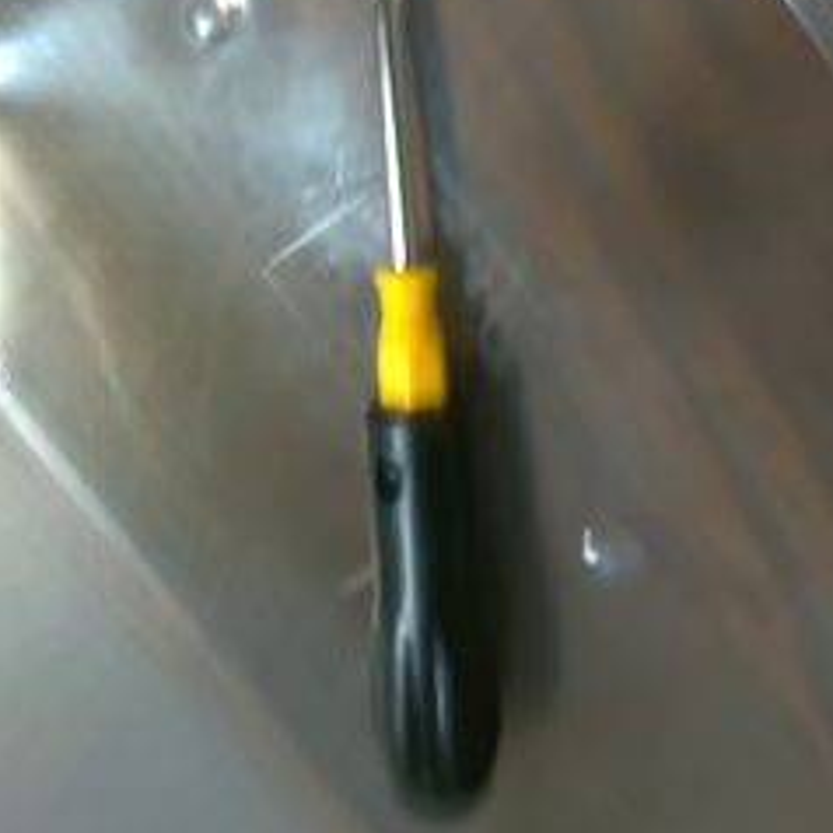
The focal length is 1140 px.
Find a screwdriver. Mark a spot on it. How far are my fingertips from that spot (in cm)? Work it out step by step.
Where the fingertips would meet: at (427, 709), depth ≈ 9.5 cm
Screwdriver: at (435, 649), depth ≈ 19.9 cm
Ahead = object depth - fingertip depth = 19.9 - 9.5 = 10.4 cm
Right of the fingertips ≈ 0.1 cm
Down from the fingertips ≈ 2.8 cm
Total distance = √(ahead² + right² + down²) = √(10.4² + 0.1² + 2.8²) = 10.8 cm
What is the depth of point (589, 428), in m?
0.206
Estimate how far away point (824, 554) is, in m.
0.206
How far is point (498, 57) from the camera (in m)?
0.192
